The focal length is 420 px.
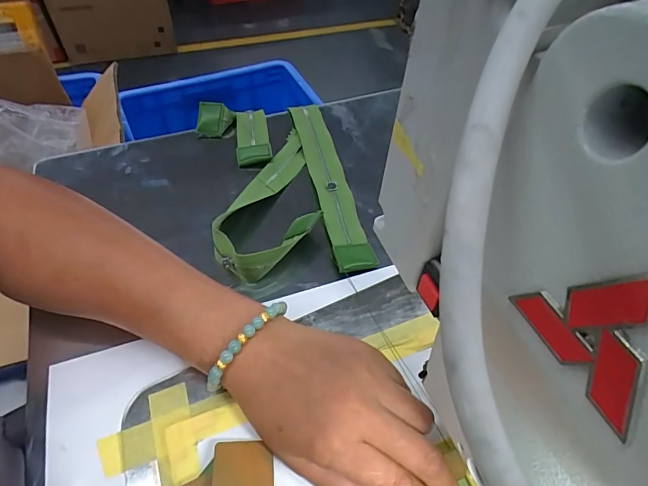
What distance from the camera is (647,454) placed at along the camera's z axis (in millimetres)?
87

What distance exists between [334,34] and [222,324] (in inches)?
96.19

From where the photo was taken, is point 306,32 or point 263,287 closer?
point 263,287

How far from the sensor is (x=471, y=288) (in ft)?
0.27

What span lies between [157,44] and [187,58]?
0.15m

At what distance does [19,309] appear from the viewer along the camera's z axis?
1.644 ft

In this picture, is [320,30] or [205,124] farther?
[320,30]

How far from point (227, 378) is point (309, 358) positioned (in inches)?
2.15

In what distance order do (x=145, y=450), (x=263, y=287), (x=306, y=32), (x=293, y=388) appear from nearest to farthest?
(x=293, y=388)
(x=145, y=450)
(x=263, y=287)
(x=306, y=32)

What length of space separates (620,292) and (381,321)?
238 millimetres

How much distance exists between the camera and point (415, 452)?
0.21 meters

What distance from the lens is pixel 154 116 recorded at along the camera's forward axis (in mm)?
807

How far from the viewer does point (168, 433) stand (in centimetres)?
26.2

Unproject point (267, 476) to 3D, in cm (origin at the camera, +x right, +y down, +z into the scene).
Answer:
(-3.3, 13.8, 24.8)

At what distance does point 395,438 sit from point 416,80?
0.17m

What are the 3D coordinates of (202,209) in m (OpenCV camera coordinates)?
(-0.111, -0.030, 0.385)

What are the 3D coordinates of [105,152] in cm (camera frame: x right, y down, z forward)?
(-22.0, -9.1, 42.3)

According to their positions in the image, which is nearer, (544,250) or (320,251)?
(544,250)

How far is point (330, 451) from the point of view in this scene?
0.21 meters

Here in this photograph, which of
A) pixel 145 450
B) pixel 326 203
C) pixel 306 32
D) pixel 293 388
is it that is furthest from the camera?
pixel 306 32

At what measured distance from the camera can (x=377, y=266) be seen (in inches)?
13.61

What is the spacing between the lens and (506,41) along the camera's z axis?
0.295 feet

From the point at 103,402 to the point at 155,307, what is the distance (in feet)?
0.24
